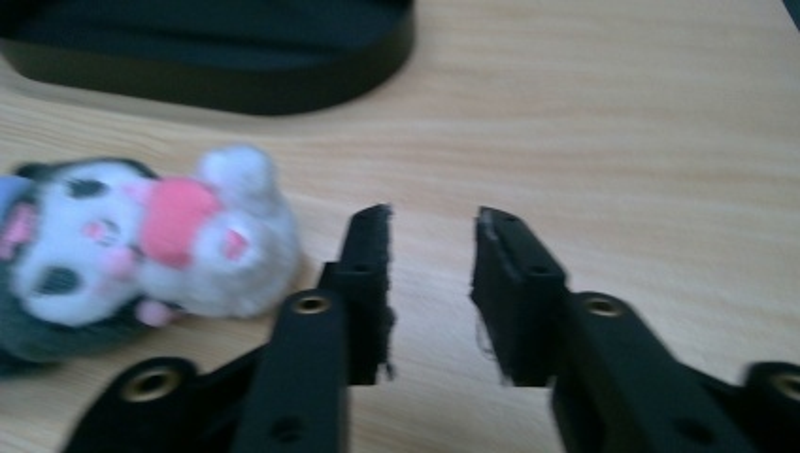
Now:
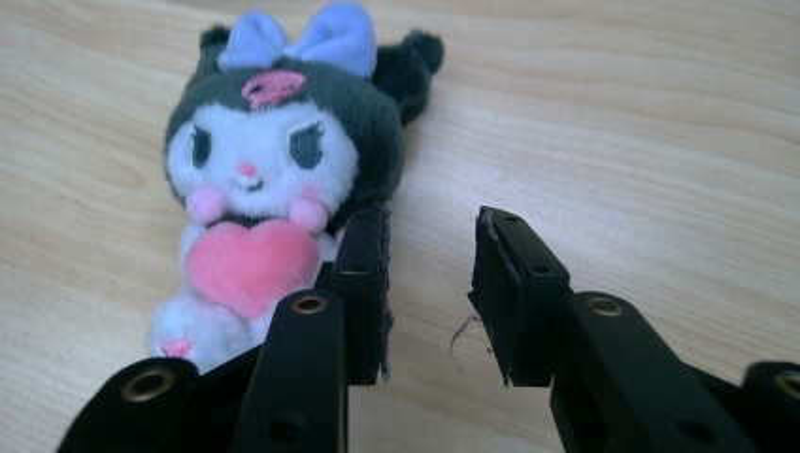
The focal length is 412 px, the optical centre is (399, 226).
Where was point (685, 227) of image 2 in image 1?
[732, 269]
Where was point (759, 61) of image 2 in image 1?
[746, 127]
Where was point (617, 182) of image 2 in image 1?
[649, 234]
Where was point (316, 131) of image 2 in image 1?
moved
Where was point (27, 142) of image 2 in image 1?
hidden
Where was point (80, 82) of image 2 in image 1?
hidden
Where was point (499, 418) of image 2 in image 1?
out of view
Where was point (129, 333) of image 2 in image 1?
hidden
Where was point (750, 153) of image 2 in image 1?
[770, 199]
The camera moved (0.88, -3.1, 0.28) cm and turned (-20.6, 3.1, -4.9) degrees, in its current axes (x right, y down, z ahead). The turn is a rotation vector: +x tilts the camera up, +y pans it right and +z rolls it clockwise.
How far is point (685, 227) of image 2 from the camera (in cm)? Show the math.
Same point in image 1: (732, 269)
Lens distortion: small
Corrected for the turn = (732, 269) rotated by (20.6, -3.1, 4.9) degrees = (703, 147)
Shift in y = 147 - 227 = -80 px
Pixels from centre = 147 - 226 = -79 px
Depth = (focal length * move down - pixels from centre * move ahead) / shift = (412 * (-3.1) - (-79) * 0.28) / (-80) = (-1277.2 - (-22.12)) / (-80) = -1255.08 / (-80) = 15.7 cm
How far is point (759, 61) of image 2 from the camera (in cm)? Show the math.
Same point in image 1: (746, 127)
Lens distortion: small
Corrected for the turn = (746, 127) rotated by (20.6, -3.1, 4.9) degrees = (772, -8)
Shift in y = -8 - 61 = -69 px
Pixels from centre = -8 - 226 = -234 px
Depth = (focal length * move down - pixels from centre * move ahead) / shift = (412 * (-3.1) - (-234) * 0.28) / (-69) = (-1277.2 - (-65.52)) / (-69) = -1211.68 / (-69) = 17.6 cm
